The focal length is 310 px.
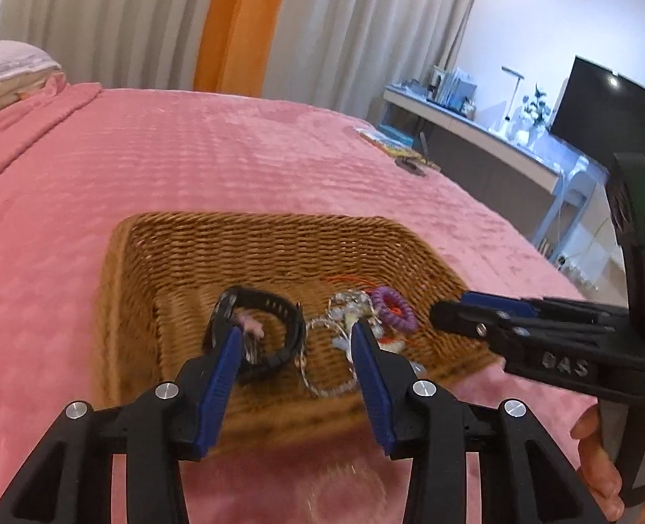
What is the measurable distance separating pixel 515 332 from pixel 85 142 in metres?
0.677

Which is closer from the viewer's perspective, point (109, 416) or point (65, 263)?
point (109, 416)

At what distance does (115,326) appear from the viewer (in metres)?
0.135

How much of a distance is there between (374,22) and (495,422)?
7.416 ft

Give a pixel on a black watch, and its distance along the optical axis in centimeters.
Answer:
(270, 318), 22.4 centimeters

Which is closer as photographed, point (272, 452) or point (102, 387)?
point (102, 387)

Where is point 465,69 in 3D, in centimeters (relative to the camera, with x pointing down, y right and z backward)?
(-140.8, 109.9, -184.2)

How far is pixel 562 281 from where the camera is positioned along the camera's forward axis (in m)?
0.549

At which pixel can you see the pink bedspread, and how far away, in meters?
[43, 272], 0.203 meters

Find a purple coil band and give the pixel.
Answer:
(393, 308)

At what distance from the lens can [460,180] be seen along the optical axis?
1.950 meters

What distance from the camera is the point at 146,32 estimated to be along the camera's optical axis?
1160 mm

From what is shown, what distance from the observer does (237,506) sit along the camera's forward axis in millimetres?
133

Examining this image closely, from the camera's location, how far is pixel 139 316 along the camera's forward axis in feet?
0.586

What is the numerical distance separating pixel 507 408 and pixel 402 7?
2376 millimetres

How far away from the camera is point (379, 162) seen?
766 mm

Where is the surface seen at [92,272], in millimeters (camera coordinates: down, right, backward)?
(11, -207, -229)

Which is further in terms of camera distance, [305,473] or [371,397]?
[305,473]

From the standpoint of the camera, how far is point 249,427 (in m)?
0.122

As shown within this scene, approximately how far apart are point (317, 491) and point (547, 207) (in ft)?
5.392
